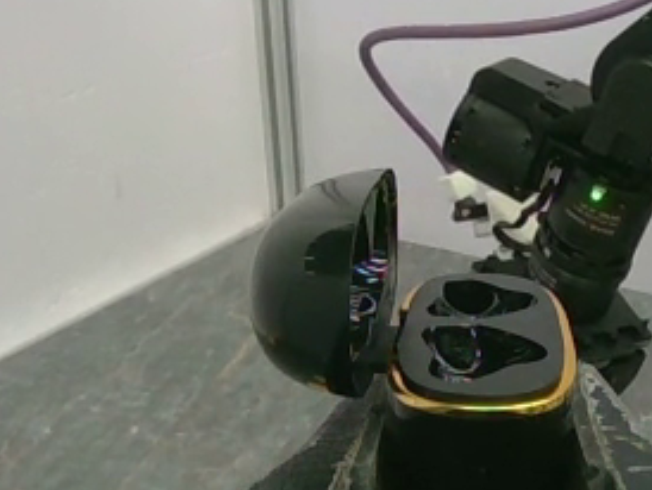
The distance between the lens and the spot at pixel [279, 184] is 106 cm.
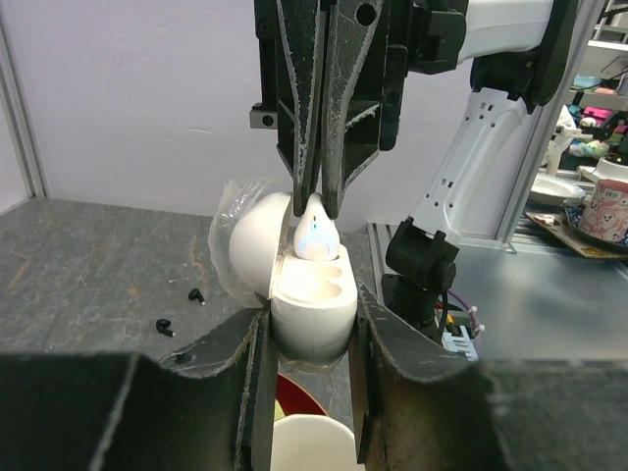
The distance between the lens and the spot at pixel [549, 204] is 100 cm.
